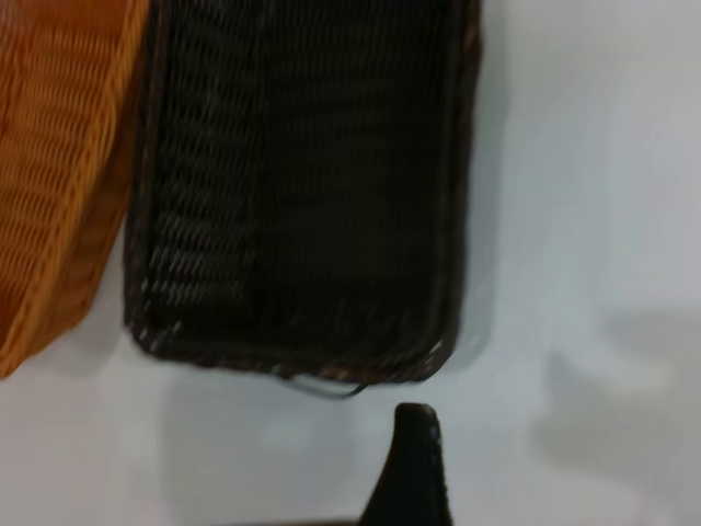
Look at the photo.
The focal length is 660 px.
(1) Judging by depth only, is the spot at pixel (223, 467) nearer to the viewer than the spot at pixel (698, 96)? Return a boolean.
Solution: false
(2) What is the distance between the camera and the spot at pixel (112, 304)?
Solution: 52.1 centimetres
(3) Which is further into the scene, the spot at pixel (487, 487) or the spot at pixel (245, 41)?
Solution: the spot at pixel (245, 41)
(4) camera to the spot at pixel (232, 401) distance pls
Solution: 47.7 centimetres
